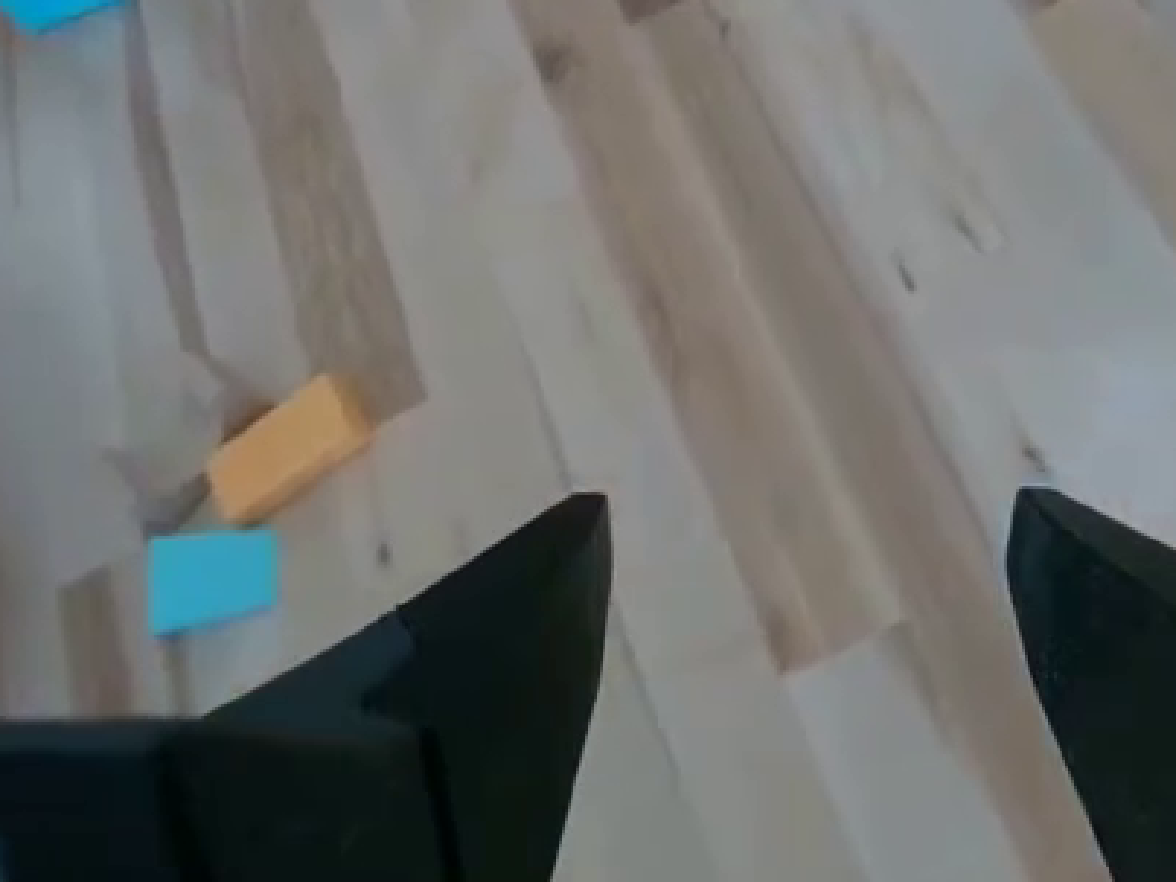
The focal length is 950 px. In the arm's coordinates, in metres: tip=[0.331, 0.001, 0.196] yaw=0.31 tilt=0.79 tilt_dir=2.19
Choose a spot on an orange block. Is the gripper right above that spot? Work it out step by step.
Orange block: pixel (289, 449)
Going straight down, the gripper lands at: (949, 669)
Error right in the picture ≈ -0.235 m
Error up in the picture ≈ 0.083 m
Picture right, in the arm's axes = (cos(yaw), sin(yaw)) = (cos(0.31), sin(0.31)) = (0.952, 0.305)
Picture up, in the arm's axes = (-sin(yaw), cos(yaw)) = (-0.305, 0.952)
Move = error right × picture right + error up × picture up = -0.235 × (0.952, 0.305) + 0.083 × (-0.305, 0.952) = (-0.249, 0.007) m
Target = tip + move = (0.331, 0.001) + (-0.249, 0.007) = (0.082, 0.008) m
Length of the move = √((-0.249)² + 0.007²) = 0.249 m
Lined up (within 0.02 m)? 0.249 ≥ 0.02, so no
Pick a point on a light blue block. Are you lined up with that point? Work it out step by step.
Light blue block: pixel (219, 566)
Going straight down, the gripper lands at: (949, 669)
Error right in the picture ≈ -0.261 m
Error up in the picture ≈ 0.041 m
Picture right, in the arm's axes = (cos(yaw), sin(yaw)) = (cos(0.31), sin(0.31)) = (0.952, 0.305)
Picture up, in the arm's axes = (-sin(yaw), cos(yaw)) = (-0.305, 0.952)
Move = error right × picture right + error up × picture up = -0.261 × (0.952, 0.305) + 0.041 × (-0.305, 0.952) = (-0.261, -0.041) m
Target = tip + move = (0.331, 0.001) + (-0.261, -0.041) = (0.070, -0.040) m
Length of the move = √((-0.261)² + (-0.041)²) = 0.264 m
Lined up (within 0.02 m)? 0.264 ≥ 0.02, so no
